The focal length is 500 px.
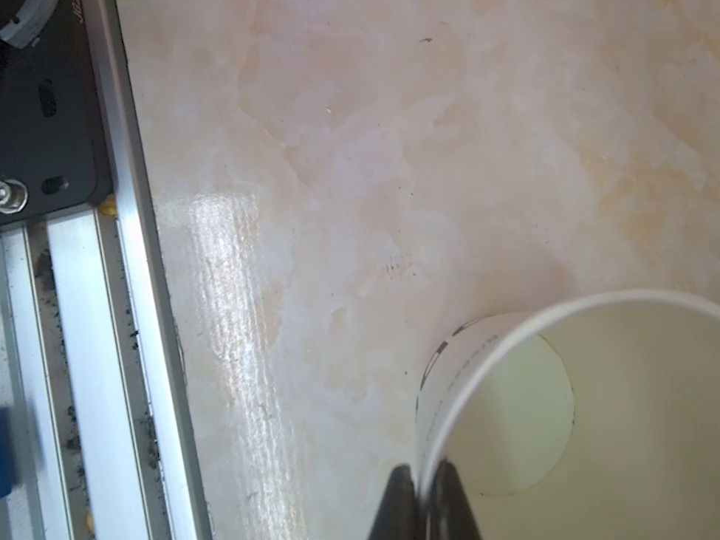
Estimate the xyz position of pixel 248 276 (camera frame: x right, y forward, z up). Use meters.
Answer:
(-0.045, 0.219, -0.001)

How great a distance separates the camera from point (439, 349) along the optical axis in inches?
8.12

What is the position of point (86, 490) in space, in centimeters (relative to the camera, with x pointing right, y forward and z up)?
(-10.8, 22.9, -8.2)

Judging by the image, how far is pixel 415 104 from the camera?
0.21 metres

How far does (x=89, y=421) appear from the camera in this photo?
0.23m

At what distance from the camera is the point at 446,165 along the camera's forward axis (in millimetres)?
211

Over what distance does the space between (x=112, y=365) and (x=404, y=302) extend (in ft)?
0.40

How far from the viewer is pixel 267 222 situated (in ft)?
0.72

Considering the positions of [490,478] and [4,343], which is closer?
[490,478]

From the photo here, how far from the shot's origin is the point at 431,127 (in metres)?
0.21

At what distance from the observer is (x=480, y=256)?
0.684 feet

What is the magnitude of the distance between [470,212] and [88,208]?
163 mm

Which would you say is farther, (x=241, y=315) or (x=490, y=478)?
(x=241, y=315)

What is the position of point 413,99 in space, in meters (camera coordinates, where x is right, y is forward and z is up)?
(0.025, 0.213, 0.072)

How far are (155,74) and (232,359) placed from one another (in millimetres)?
122

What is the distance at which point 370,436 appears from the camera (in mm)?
213

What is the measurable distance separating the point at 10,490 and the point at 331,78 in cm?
20.1

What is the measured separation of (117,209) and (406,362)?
13.8 centimetres

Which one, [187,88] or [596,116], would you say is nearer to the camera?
[596,116]

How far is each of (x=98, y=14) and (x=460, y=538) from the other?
0.25 metres

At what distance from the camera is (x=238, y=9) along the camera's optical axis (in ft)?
0.73
